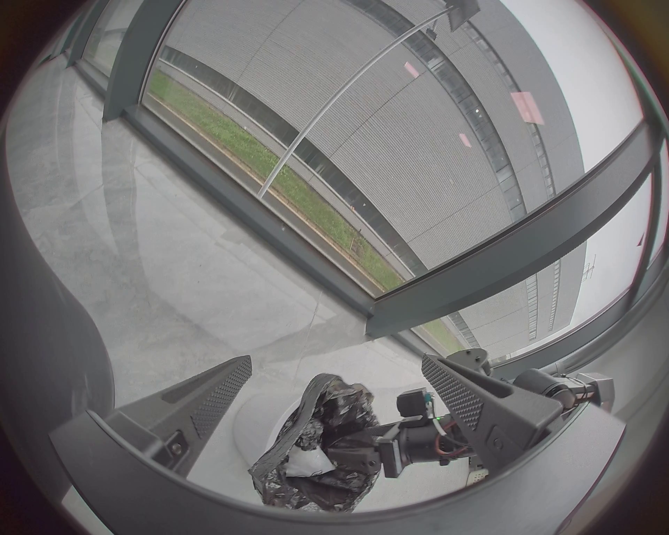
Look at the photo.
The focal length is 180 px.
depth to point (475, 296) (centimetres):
49.0
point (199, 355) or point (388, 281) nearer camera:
point (199, 355)
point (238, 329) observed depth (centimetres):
41.8
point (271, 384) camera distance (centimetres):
40.4
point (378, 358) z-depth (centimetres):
72.8
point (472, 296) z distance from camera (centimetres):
49.5
